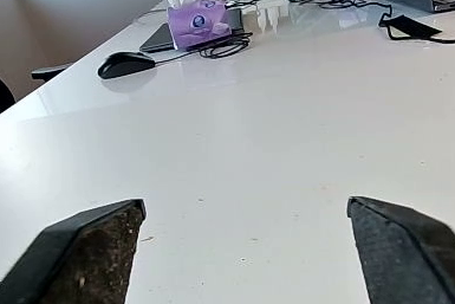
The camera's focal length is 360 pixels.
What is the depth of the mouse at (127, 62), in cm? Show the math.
Physical size ≈ 10.6 cm
Opposite edges: (99, 68), (152, 57)
Apparent size = √((152 - 99)² + (68 - 57)²) = 54 px
Distance from the camera = focal length × physical size / apparent size = 360 × 10.6 / 54 = 70.7 cm
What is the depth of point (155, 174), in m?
0.350
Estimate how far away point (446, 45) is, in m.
0.515
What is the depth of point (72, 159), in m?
0.414
